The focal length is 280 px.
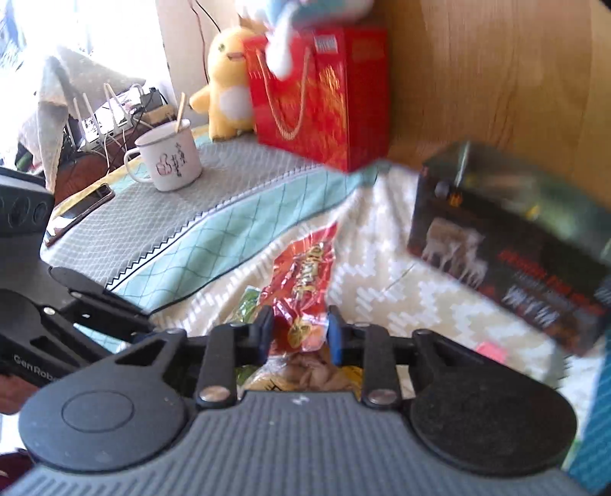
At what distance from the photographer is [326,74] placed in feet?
0.99

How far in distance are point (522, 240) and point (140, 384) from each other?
0.690ft

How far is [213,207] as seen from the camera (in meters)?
0.33

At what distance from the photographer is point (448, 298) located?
0.20 m

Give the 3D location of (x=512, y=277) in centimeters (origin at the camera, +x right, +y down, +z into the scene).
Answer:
(15.2, 2.2, 16.2)

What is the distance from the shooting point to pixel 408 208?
29.4 cm

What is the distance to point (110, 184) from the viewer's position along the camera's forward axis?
47.9 centimetres

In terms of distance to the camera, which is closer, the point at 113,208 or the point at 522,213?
the point at 522,213

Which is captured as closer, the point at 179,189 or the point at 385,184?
the point at 385,184

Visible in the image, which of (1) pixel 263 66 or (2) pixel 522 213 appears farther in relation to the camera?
(1) pixel 263 66

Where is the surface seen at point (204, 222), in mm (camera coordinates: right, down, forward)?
(-109, -29, 313)

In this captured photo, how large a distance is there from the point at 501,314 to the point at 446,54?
0.29m

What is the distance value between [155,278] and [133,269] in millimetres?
42

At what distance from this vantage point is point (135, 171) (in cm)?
47.6

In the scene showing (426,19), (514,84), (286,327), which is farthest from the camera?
(426,19)

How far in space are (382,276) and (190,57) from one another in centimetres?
78.1

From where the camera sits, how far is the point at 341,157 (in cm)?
36.1

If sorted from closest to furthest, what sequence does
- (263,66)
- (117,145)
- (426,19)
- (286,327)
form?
(286,327)
(426,19)
(263,66)
(117,145)

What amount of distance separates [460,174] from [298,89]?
253 millimetres

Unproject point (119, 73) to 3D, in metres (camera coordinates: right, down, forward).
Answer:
(-0.553, -0.535, 0.622)

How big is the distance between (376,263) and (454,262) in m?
0.07

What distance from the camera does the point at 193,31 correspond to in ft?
1.90

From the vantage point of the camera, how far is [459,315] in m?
0.19
